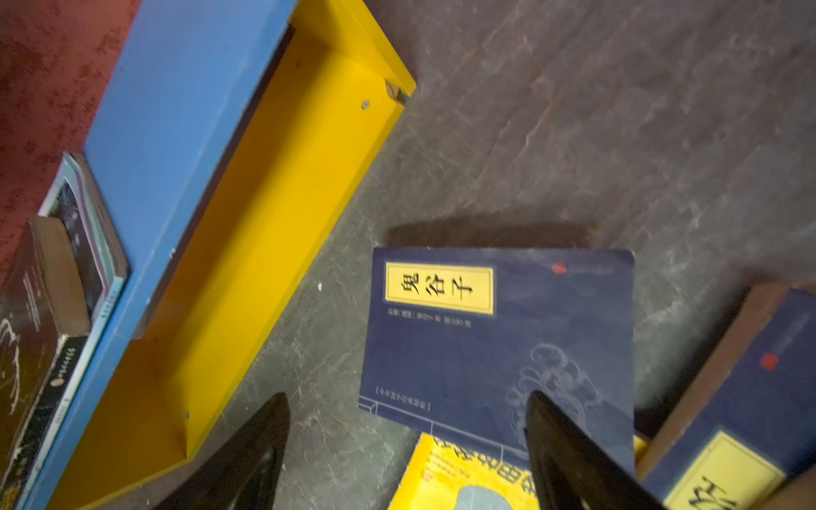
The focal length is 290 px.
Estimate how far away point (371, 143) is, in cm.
29.2
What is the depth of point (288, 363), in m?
0.320
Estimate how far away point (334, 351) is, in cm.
29.4
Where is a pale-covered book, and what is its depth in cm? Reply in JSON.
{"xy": [84, 221], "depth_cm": 24.0}
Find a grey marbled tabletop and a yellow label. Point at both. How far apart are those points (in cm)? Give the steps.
Grey marbled tabletop: at (619, 132), depth ≈ 20.5 cm
Yellow label: at (440, 287), depth ≈ 22.4 cm
Offset across the image ≈ 16.4 cm
Depth offset = 22.4 - 20.5 = 1.9 cm
Total distance = sqrt(offset across the image^2 + depth offset^2) = sqrt(16.4^2 + 1.9^2) = 16.5 cm
